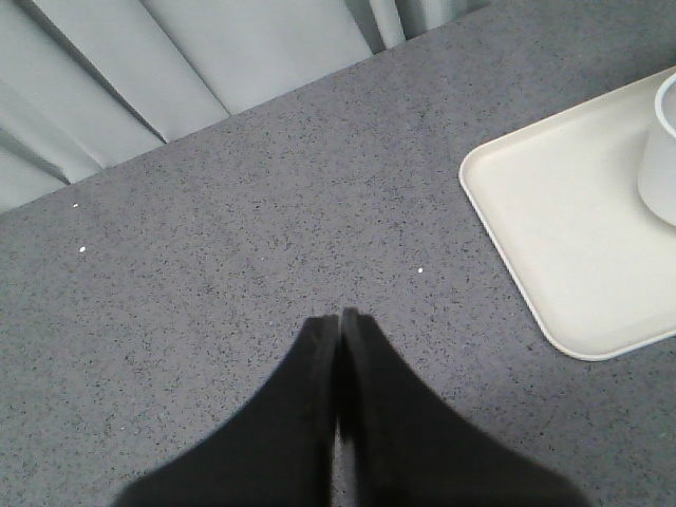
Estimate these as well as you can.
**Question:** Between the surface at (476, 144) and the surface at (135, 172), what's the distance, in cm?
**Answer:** Around 40.8 centimeters

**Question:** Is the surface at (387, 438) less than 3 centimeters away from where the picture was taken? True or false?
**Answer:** False

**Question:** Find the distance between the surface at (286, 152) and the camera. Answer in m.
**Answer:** Around 0.581 meters

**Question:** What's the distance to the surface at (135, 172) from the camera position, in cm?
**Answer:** Around 64.1 centimeters

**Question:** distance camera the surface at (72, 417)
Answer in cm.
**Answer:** Around 48.0 centimeters

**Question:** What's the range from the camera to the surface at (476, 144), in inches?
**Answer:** Around 19.9 inches

